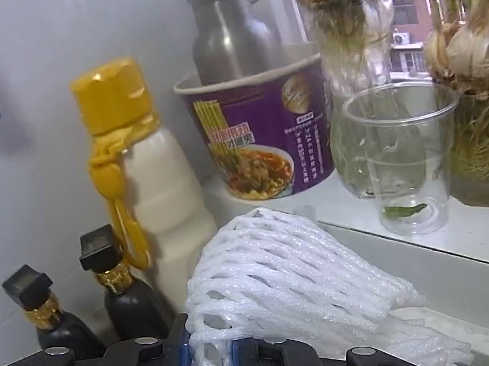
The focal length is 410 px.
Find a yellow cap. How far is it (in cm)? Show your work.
Pixel: (112, 96)
Edges: (79, 109), (145, 83)
Apparent size = √((145 − 79)² + (109 − 83)²) = 71 px
True size ≈ 4.6 cm
Depth = focal length × true size ÷ apparent size = 410 × 4.6 ÷ 71 = 26.6 cm
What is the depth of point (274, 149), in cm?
29.9
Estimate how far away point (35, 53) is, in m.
0.27
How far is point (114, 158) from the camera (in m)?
0.25
